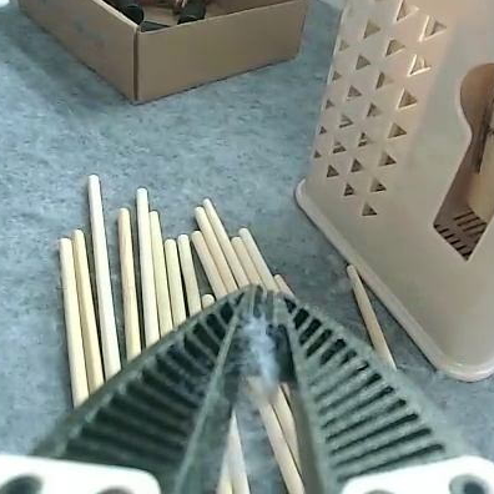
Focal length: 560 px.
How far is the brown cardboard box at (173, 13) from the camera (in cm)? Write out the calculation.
Actual size ≈ 19.1 cm
Edges: (37, 21), (306, 6)
Apparent size = √((306 − 37)² + (21 − 6)²) = 269 px
Depth = focal length × actual size / apparent size = 560 × 19.1 / 269 = 39.8 cm
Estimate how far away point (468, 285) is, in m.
0.225
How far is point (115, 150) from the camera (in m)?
0.319
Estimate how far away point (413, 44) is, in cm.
21.7
